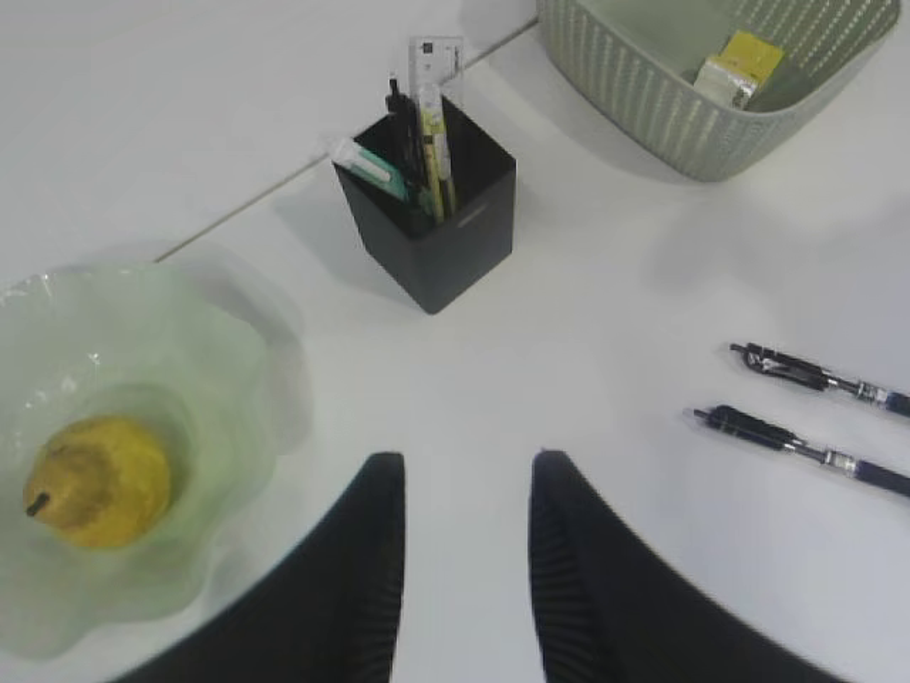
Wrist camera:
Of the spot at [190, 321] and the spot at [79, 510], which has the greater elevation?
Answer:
spot at [79, 510]
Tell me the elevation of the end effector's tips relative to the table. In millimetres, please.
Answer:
296
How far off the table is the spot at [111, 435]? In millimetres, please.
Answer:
54
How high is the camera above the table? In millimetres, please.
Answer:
420
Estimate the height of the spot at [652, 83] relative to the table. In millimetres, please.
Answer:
74
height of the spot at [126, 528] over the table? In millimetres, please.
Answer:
40
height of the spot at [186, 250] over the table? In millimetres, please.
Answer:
0
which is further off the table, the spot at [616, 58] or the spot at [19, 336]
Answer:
spot at [616, 58]
